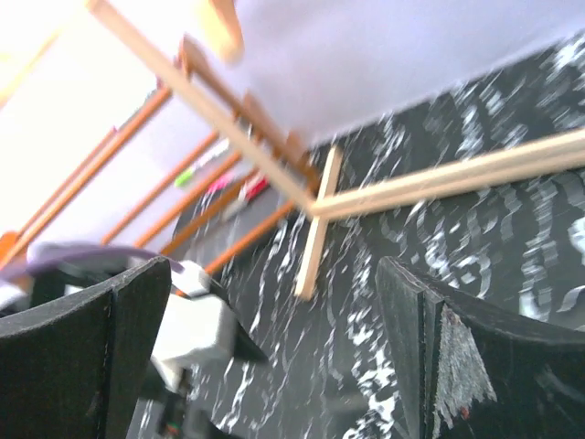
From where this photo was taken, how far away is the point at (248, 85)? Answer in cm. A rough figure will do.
The camera is 66 cm from the point at (248, 85).
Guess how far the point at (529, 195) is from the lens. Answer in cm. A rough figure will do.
About 40 cm from the camera.
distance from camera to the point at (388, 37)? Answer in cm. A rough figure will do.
Close to 53 cm.
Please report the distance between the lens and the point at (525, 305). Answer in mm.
That's 343 mm.
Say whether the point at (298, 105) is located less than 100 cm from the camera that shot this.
yes
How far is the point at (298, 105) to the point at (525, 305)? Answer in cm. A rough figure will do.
Looks like 49 cm.
